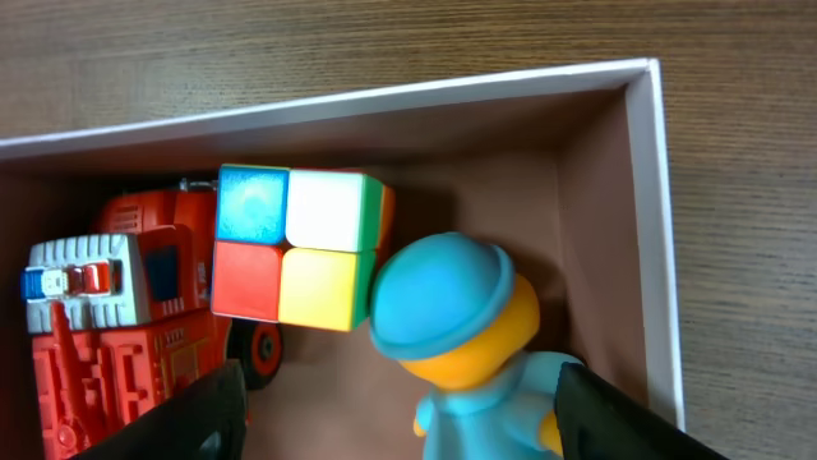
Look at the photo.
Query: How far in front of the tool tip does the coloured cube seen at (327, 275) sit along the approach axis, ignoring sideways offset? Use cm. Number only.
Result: 3.8
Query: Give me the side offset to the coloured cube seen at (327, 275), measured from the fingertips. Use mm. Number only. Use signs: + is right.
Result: -24
